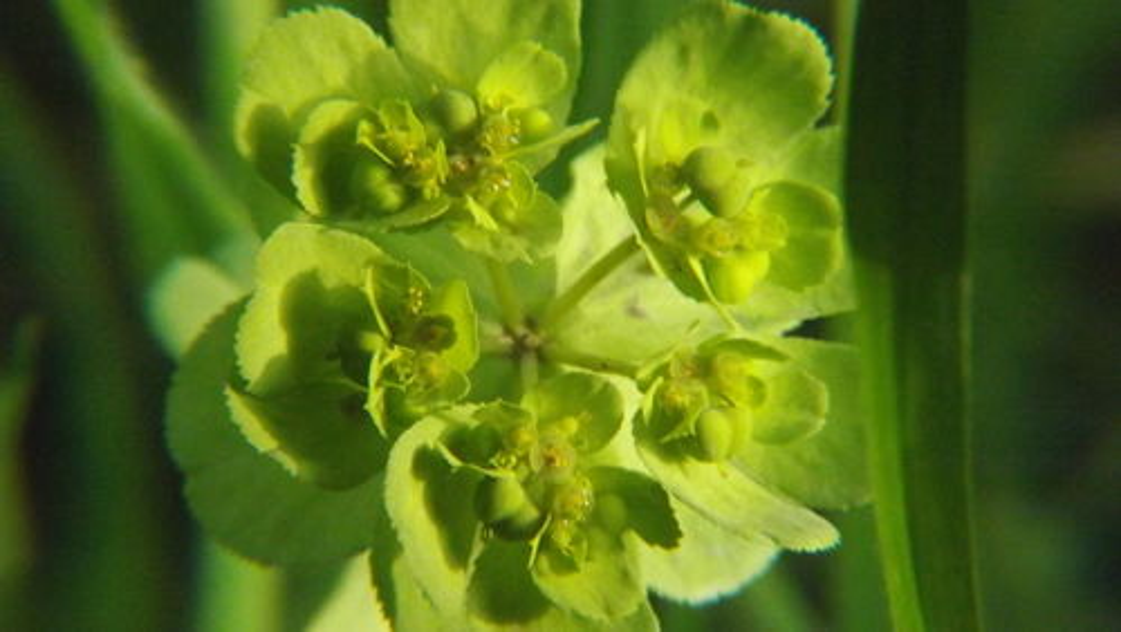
[request] Depth estimate for the pale green leaf seen at column 254, row 476, please. In centimeters, please.
[reply] 11.9cm.
[request] depth of the leafy rosette seen at column 344, row 352
In centimeters, please.
[reply] 11.1cm.
